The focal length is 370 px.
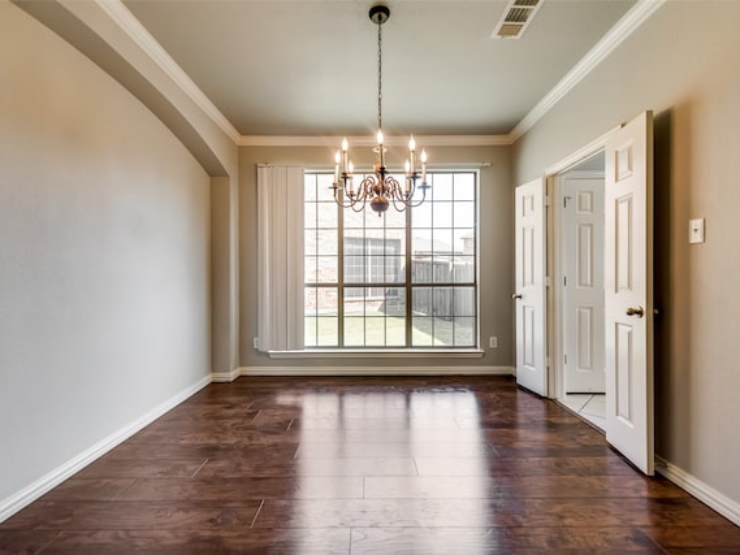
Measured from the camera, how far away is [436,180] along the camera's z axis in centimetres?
429

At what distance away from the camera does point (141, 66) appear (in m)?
2.44

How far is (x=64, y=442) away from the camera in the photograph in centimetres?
207

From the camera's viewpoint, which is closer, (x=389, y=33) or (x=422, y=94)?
(x=389, y=33)

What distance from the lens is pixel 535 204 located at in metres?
3.43

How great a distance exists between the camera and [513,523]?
1.65m

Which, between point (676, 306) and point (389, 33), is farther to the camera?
point (389, 33)

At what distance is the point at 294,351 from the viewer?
13.6 ft

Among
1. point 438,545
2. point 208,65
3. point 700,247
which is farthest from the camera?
point 208,65

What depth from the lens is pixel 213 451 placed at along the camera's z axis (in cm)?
237

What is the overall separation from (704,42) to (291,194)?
3.38m

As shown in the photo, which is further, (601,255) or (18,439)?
(601,255)

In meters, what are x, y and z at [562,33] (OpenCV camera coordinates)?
(1.22, -1.55, 2.33)

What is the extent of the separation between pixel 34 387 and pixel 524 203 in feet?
12.6

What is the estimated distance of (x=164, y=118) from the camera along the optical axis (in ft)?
9.87

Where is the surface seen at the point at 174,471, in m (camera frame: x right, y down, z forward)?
(-1.11, 1.10, 2.14)

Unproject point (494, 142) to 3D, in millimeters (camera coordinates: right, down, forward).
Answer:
(1383, -1491, 4078)

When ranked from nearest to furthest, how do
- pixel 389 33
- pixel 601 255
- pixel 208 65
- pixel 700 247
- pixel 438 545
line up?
pixel 438 545 < pixel 700 247 < pixel 389 33 < pixel 208 65 < pixel 601 255

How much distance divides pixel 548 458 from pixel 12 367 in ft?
9.43

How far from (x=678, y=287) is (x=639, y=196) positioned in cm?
52

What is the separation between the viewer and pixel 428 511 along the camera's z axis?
1734 millimetres

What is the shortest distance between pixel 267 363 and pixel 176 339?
1119 millimetres

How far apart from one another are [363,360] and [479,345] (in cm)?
131
